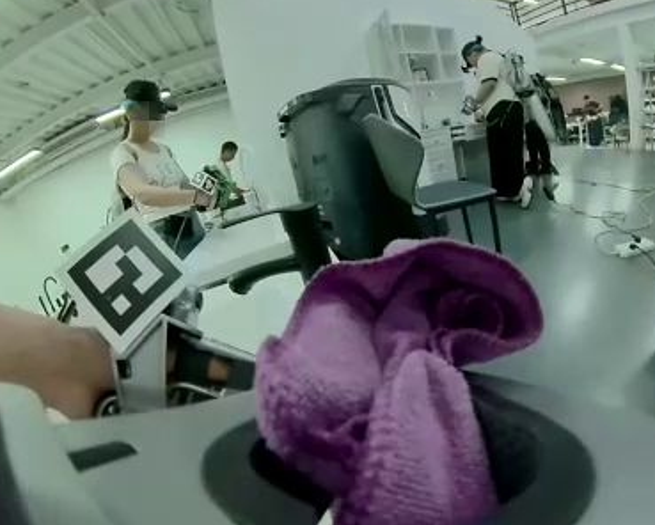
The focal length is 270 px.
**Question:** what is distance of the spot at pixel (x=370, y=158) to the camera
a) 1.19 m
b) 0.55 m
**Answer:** a

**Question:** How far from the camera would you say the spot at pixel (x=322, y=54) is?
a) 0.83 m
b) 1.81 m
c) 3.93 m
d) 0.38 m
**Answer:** b

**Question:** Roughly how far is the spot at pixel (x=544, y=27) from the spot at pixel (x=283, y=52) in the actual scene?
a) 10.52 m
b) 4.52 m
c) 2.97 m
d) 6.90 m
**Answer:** b

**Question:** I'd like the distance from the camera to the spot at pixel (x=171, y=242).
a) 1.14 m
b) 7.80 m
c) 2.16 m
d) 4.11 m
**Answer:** a

